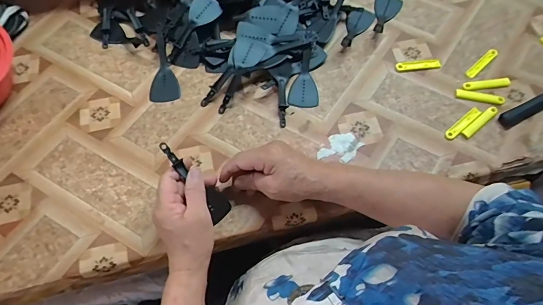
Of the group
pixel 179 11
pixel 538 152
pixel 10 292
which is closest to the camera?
pixel 10 292

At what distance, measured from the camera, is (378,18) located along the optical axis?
0.631 meters

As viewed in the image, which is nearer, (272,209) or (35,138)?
(272,209)

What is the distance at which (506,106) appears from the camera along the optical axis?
1.831ft

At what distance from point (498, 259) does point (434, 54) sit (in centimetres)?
42.3

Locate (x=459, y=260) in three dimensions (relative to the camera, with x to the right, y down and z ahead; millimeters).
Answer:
(149, 86, 283)

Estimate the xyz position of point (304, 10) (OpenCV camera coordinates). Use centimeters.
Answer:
(5.7, -25.0, 62.3)

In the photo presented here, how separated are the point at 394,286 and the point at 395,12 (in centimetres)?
53.1

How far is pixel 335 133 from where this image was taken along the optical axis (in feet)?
1.791

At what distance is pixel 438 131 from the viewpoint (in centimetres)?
54.0

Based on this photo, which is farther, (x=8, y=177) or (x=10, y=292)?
(x=8, y=177)

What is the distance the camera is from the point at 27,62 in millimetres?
605

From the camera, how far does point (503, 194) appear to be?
1.329 feet

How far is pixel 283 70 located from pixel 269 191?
22.5 cm

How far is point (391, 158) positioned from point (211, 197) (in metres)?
0.269

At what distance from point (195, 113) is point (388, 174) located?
0.305m

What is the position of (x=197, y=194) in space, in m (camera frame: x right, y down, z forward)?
(-0.092, 0.052, 0.439)

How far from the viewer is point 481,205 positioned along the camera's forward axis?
0.407 meters

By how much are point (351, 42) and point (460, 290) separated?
44.4 cm

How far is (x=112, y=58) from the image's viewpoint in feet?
1.992

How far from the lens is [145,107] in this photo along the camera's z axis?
1.856 ft

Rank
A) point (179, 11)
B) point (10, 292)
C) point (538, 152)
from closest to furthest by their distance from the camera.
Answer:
point (10, 292) → point (538, 152) → point (179, 11)
